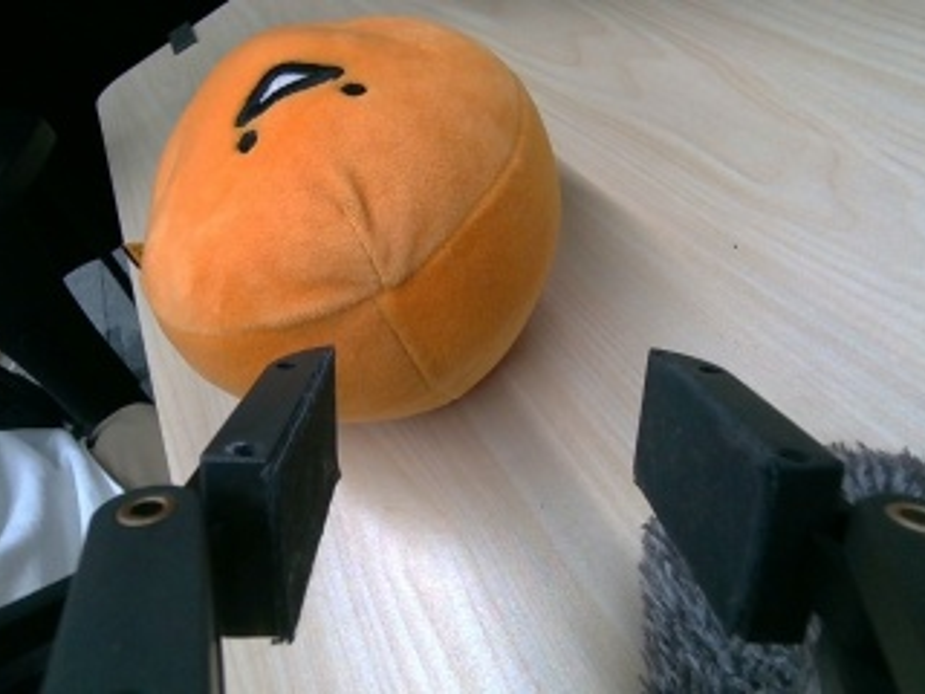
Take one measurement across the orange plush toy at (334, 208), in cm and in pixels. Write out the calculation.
Physical size ≈ 10.7 cm
Endpoints: (157, 166), (551, 260)
Apparent size = √((551 − 157)² + (260 − 166)²) = 405 px
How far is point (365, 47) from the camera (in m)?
0.152
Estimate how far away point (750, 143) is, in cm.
21.8
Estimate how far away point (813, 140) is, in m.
0.208
